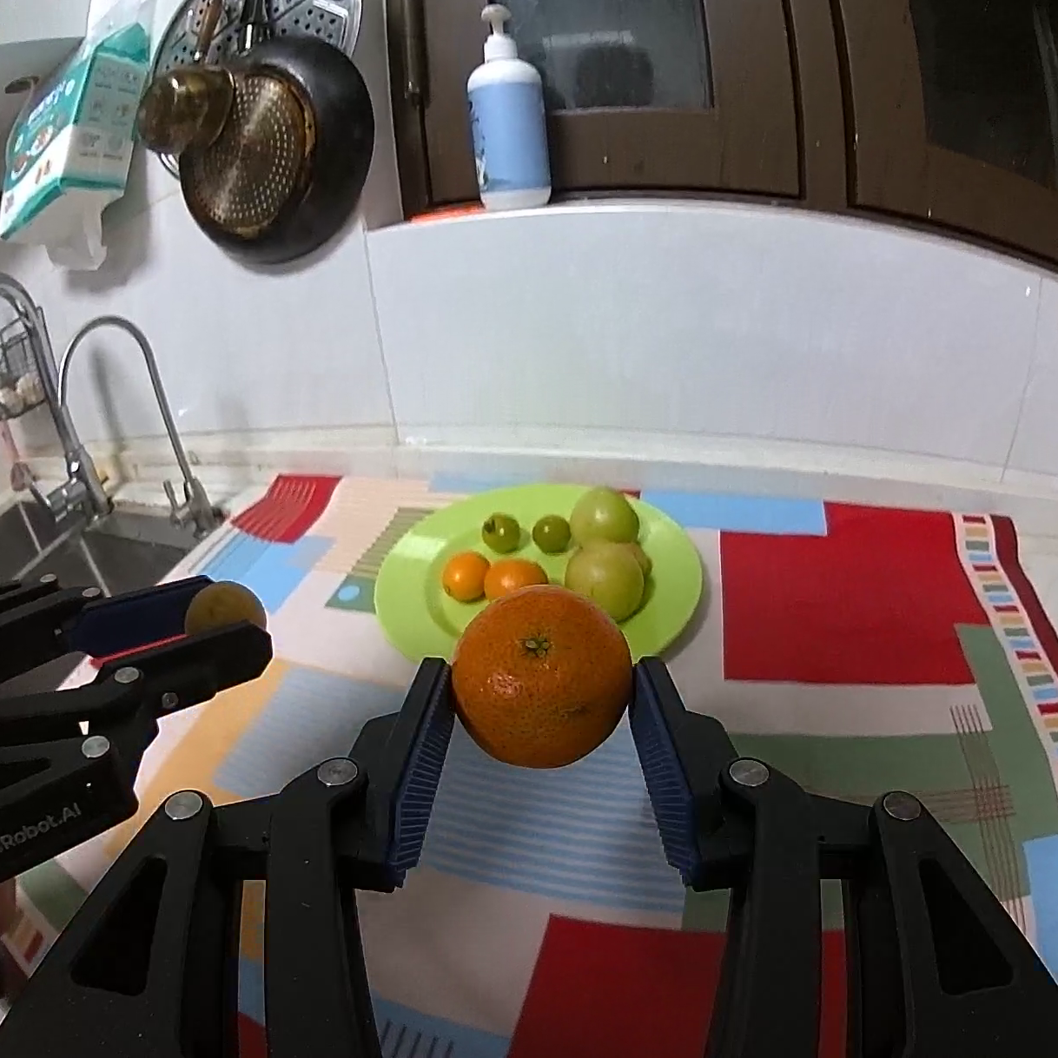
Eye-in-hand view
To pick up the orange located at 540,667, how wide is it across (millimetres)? 39
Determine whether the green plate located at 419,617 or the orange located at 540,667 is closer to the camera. orange
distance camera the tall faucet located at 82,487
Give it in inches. 20.8
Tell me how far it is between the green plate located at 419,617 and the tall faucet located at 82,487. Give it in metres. 0.594
